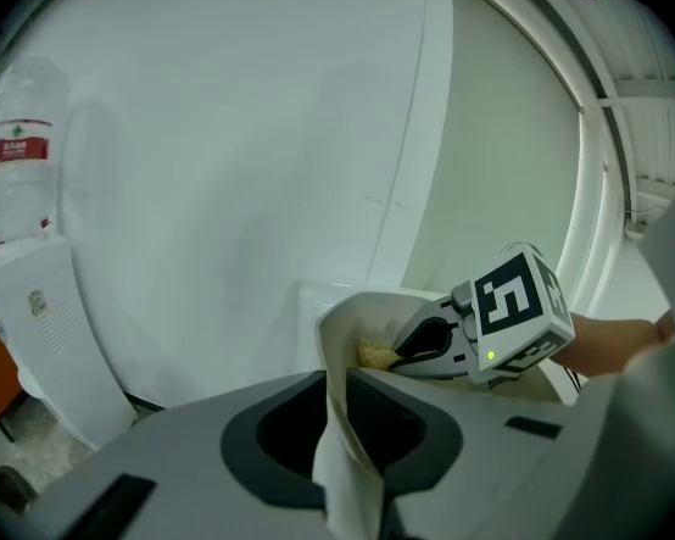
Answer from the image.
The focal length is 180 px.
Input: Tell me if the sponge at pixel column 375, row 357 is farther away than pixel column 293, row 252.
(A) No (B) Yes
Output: A
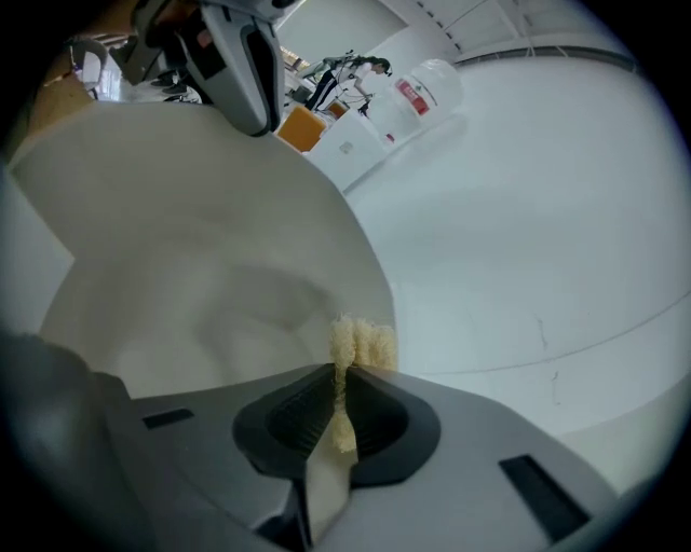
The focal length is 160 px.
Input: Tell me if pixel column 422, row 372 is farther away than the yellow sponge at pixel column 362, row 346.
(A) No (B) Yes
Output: B
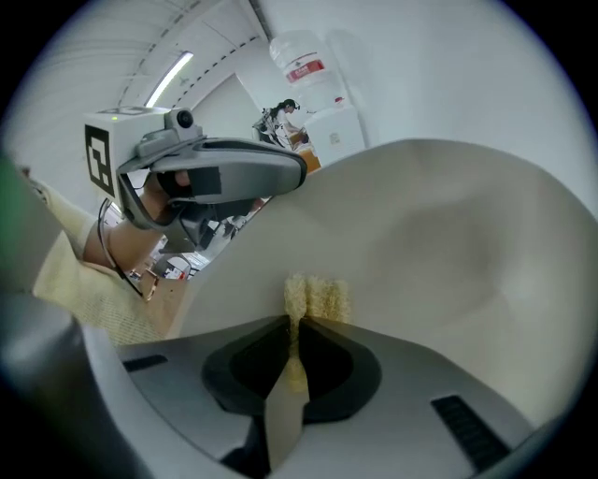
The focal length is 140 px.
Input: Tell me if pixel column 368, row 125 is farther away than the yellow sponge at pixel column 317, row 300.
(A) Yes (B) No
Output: A
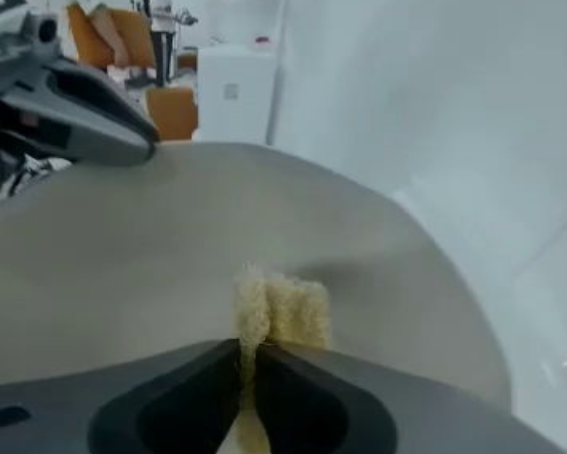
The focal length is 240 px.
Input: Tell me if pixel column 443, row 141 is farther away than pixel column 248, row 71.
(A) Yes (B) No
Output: B
